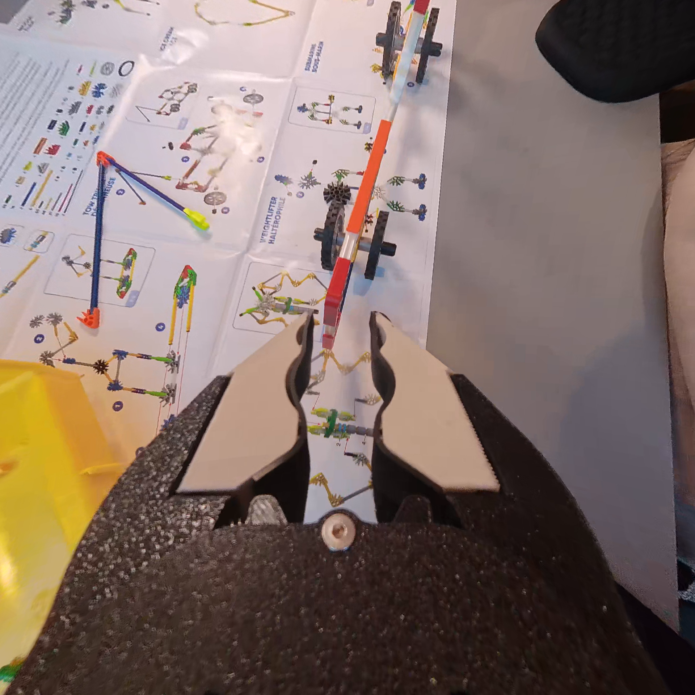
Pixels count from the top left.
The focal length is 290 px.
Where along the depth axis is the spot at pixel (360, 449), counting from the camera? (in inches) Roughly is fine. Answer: approximately 7 inches
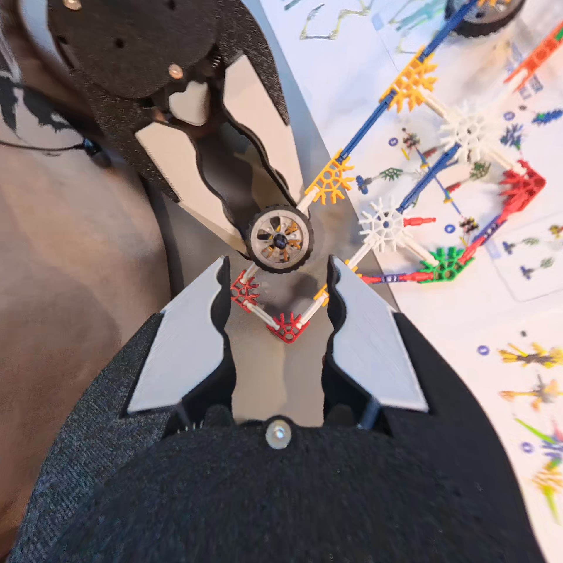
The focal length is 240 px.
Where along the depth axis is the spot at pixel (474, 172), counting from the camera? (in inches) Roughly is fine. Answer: approximately 6 inches
